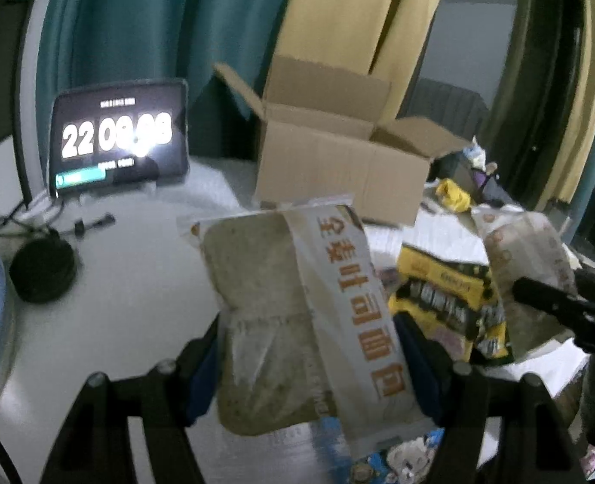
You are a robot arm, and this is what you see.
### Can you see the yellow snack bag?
Yep.

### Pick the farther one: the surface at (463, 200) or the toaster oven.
Not found.

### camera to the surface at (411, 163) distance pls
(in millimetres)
365

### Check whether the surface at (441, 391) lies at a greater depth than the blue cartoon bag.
Nope.

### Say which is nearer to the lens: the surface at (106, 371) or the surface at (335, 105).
surface at (106, 371)

